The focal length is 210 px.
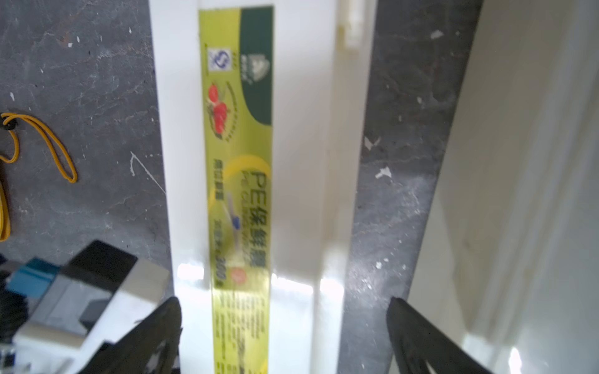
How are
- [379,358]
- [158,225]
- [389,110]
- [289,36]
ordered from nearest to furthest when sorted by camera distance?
[289,36]
[389,110]
[379,358]
[158,225]

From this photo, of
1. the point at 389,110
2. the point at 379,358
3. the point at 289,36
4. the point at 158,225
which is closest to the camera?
the point at 289,36

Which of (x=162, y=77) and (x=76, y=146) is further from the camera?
(x=76, y=146)

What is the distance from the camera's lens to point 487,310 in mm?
92

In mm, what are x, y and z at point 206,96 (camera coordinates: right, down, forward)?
(-33, -33, 81)

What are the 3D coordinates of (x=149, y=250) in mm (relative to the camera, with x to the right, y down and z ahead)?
(-165, 69, 245)

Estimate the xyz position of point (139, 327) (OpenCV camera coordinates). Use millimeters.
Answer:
(-53, 46, 73)

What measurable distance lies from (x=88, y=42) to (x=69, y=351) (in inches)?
10.50

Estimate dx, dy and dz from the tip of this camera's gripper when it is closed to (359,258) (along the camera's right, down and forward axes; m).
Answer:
(0.057, 0.006, 0.084)

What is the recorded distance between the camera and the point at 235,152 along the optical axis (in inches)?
3.28

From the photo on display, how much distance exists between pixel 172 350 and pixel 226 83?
10.2 cm

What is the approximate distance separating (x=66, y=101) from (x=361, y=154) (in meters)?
0.328

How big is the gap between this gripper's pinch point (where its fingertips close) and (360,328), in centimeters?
13.1

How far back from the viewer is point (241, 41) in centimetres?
7.5

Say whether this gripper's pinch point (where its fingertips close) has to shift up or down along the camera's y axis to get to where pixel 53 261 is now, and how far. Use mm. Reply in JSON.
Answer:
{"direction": "down", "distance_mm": 49}

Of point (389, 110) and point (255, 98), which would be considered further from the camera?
point (389, 110)

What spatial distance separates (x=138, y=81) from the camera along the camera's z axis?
0.209m

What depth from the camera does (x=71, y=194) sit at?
10.43 inches

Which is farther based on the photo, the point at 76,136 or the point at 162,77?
the point at 76,136

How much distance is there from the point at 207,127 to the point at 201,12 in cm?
3.8

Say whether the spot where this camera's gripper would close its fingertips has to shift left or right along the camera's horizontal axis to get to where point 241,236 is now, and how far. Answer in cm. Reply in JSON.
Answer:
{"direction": "left", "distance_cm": 2.2}

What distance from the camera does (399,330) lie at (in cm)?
8.5

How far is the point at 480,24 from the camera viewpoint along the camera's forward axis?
132 millimetres

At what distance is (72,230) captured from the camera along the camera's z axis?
0.277 meters

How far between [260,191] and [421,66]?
0.143 meters

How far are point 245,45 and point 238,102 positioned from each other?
0.060 feet

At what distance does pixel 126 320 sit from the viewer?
10.2 centimetres
